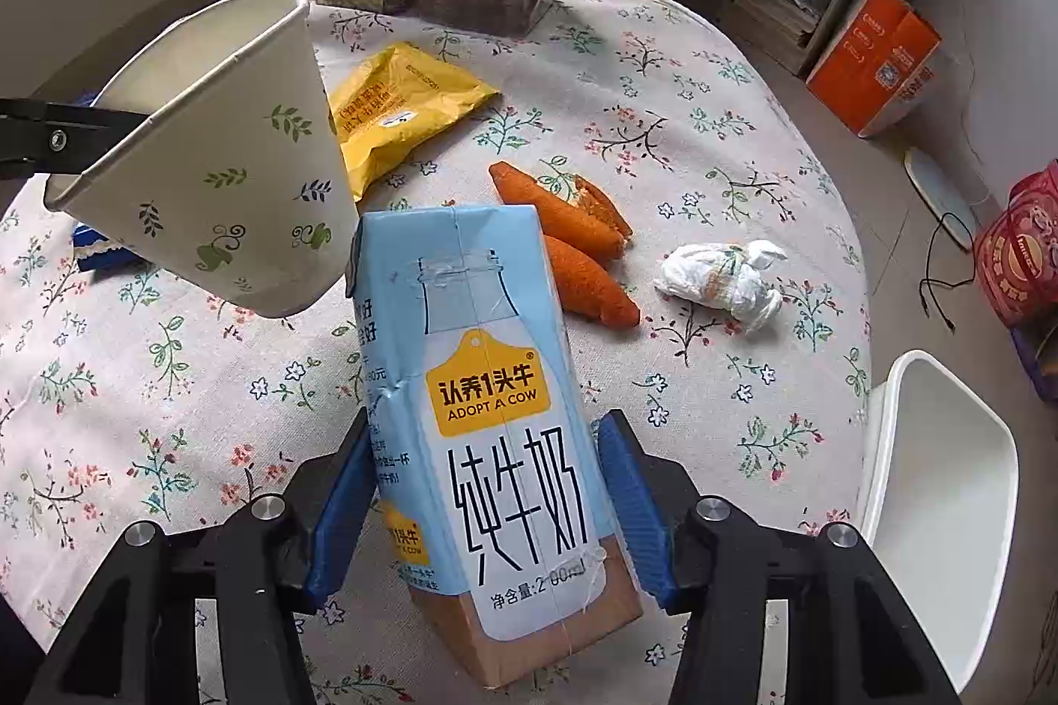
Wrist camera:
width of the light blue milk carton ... 4.9 centimeters.
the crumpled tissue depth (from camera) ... 18.8 centimeters.
